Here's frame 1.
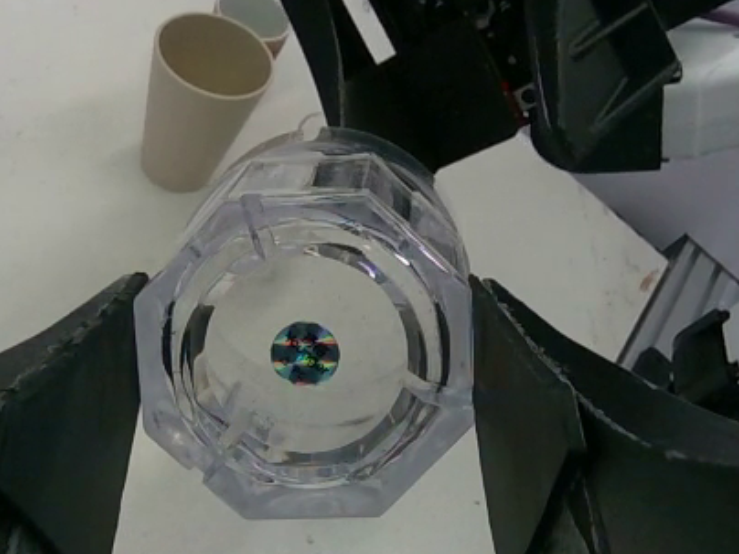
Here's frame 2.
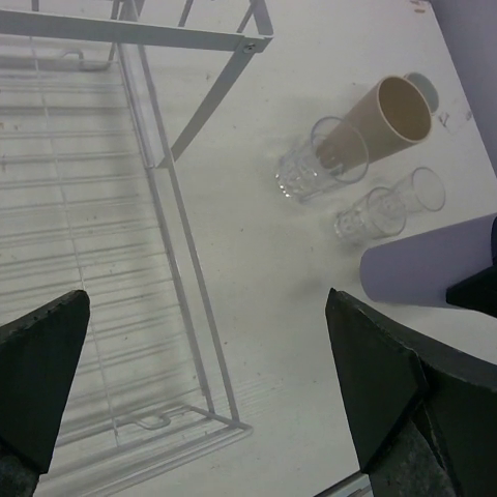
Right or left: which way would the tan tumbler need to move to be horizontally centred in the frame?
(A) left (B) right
A
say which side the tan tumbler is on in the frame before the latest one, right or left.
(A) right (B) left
B
